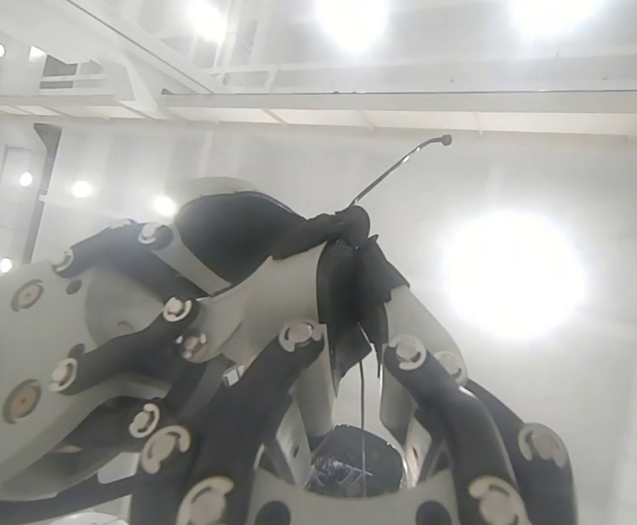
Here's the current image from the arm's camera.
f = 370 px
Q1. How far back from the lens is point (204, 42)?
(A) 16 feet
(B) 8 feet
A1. A

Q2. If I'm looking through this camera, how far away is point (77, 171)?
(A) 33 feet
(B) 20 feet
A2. B

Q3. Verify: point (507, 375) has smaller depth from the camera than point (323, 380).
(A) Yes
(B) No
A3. B

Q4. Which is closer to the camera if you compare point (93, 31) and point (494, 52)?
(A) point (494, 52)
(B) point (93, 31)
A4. A

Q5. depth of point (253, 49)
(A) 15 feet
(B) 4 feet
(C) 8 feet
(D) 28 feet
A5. A

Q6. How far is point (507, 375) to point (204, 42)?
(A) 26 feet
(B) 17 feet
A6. B

